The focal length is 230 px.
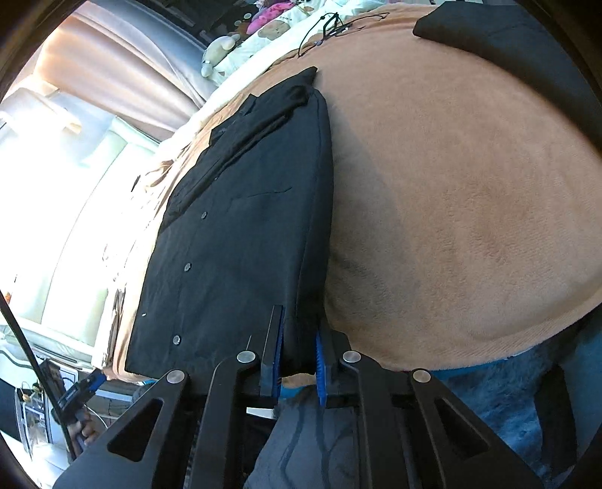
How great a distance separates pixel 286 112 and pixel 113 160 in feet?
5.52

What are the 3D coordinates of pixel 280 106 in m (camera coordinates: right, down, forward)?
(-0.026, -0.261, 0.357)

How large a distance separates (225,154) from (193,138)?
0.83m

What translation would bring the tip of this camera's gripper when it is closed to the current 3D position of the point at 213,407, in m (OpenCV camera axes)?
(-0.025, 0.008, -0.076)

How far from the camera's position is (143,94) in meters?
1.15

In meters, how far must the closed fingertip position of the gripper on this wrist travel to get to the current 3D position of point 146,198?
1.31

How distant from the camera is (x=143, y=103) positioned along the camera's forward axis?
1.22 meters

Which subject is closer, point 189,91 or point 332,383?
point 332,383

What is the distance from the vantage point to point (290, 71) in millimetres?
586

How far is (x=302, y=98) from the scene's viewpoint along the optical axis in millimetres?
344

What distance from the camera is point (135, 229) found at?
3.235ft

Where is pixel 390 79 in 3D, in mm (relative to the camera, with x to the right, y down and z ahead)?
(149, -273, 268)

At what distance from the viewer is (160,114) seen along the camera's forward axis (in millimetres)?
1342

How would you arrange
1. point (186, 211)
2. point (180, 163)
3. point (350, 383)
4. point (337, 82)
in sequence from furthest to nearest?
point (180, 163)
point (186, 211)
point (337, 82)
point (350, 383)

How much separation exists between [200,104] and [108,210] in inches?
38.76

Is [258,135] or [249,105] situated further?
[249,105]

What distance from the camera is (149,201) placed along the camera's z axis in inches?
40.70

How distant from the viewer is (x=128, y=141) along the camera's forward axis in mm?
1370

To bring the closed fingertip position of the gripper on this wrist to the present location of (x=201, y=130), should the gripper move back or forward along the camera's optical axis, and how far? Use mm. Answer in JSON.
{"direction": "forward", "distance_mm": 869}

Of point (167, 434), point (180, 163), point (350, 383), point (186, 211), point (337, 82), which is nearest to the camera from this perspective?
point (167, 434)

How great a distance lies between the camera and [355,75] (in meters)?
0.33

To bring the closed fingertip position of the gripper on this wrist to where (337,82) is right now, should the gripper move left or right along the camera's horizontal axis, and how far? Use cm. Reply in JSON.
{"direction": "right", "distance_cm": 7.9}

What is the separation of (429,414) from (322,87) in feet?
1.65

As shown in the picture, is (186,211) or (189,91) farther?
(189,91)

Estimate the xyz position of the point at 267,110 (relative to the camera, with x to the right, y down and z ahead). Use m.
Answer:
(-0.053, -0.267, 0.377)

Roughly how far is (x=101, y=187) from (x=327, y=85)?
1.63m

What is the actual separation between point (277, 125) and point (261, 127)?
33 mm
